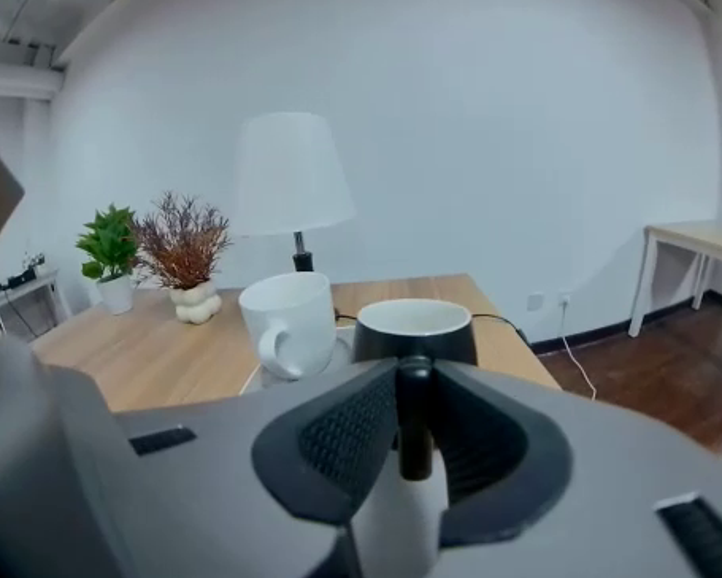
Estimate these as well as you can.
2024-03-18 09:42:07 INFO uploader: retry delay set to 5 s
1. How far is the white cup near (289, 321) from where the picture was taken (cm)?
approximately 18.2 cm
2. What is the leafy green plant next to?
It is next to a reddish-brown, twiggy plant in a cream-coloured pot.
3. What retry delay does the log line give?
The retry delay is 5 s.
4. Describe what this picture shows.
A gripper holds a dark cup with a white inside by its handle, with a white mug, a lamp and two potted plants on a wooden table behind it.
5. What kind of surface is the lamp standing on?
A light wooden tabletop
